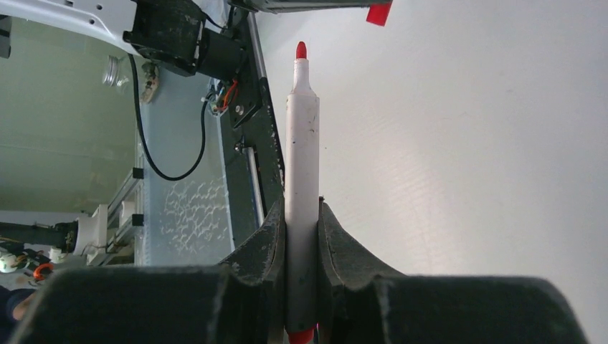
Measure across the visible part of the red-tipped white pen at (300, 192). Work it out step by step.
Real size ~ 1.2 cm
Endpoints: (284, 192), (318, 193)
Size in pixels = sqrt((318 - 284)**2 + (193 - 192)**2) = 34 px
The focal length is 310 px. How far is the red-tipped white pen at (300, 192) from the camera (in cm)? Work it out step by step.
Distance from the camera = focal length * real size / size in pixels = 310 * 1.2 / 34 = 10.9 cm
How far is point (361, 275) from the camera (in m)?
0.069
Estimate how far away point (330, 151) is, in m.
0.318
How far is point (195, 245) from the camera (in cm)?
50.5
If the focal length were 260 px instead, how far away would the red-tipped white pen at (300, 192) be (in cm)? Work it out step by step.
Distance from the camera = focal length * real size / size in pixels = 260 * 1.2 / 34 = 9.2 cm
